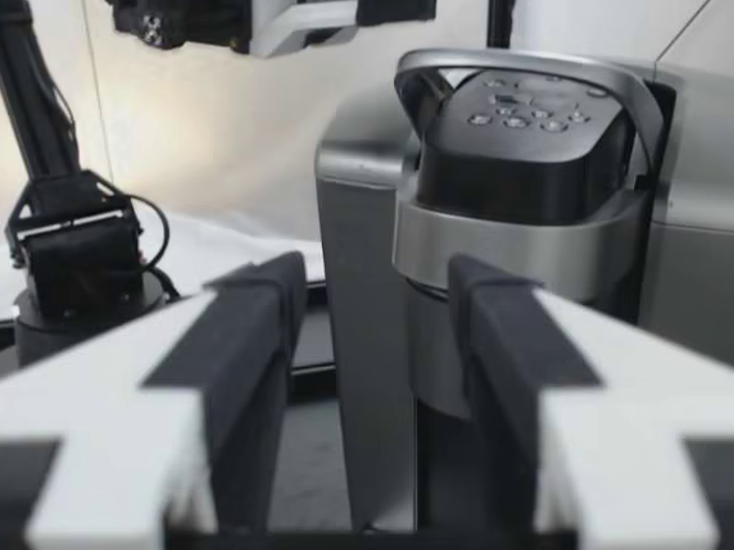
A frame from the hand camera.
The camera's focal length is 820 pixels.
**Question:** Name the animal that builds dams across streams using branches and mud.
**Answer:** The beaver

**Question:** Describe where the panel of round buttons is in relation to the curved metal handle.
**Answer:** The panel of round buttons is under the arch of the curved metal handle.

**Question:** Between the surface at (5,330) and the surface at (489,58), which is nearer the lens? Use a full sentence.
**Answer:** Between the surface at (489,58) and the surface at (5,330), the lens is nearest to the surface at (489,58).

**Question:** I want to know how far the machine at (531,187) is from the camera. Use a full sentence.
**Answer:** The machine at (531,187) has a depth from the camera of 0.301 m.

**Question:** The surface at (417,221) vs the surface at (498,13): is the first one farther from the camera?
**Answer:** No

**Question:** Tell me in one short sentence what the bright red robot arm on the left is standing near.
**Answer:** The robot arm on the left is black, not red, and it stands near a white cloth-like backdrop.

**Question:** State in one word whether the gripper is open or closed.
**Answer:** Open

